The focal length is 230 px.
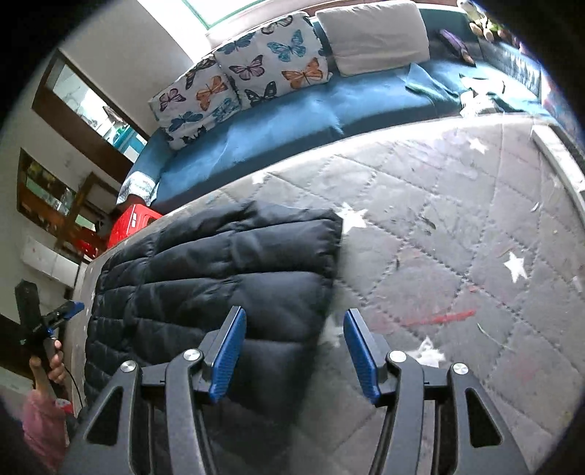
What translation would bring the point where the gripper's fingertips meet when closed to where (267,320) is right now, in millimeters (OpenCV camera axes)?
(-17, 4, 1)

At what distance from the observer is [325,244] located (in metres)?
0.15

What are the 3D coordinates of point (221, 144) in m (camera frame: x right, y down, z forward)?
(-0.397, -0.596, 1.094)

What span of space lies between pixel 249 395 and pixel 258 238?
107 millimetres

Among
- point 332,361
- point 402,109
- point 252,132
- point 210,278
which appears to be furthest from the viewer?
point 252,132

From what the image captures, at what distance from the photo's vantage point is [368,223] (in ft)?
0.48

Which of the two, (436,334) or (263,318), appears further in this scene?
(263,318)

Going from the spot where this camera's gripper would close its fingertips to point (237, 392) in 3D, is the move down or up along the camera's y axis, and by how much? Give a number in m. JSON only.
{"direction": "down", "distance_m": 0.050}

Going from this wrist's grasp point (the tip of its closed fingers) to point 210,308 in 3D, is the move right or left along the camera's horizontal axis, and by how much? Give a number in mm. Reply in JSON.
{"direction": "left", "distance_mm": 59}

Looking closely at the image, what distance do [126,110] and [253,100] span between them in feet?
3.99

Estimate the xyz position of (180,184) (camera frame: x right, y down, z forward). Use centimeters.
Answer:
(-61.5, -36.9, 107.1)

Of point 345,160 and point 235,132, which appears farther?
point 235,132

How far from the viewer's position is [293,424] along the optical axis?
0.346ft

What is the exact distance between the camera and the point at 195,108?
122.5cm

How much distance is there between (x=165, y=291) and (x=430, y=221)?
0.686ft

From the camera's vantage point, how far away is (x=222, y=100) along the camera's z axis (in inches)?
47.50

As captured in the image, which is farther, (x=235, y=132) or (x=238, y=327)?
(x=235, y=132)

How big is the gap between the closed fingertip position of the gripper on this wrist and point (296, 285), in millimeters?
18

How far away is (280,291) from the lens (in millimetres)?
135

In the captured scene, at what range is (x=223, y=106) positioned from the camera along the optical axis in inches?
48.95

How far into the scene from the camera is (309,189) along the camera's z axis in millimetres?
194

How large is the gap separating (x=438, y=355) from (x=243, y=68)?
158.1 cm

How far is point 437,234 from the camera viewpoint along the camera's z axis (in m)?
0.12

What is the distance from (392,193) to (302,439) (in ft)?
0.57

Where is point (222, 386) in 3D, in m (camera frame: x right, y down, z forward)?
(-0.026, 0.049, 0.069)

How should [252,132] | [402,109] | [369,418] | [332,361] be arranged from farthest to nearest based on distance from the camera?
[252,132] → [402,109] → [332,361] → [369,418]

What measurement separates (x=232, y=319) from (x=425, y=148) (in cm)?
19.2
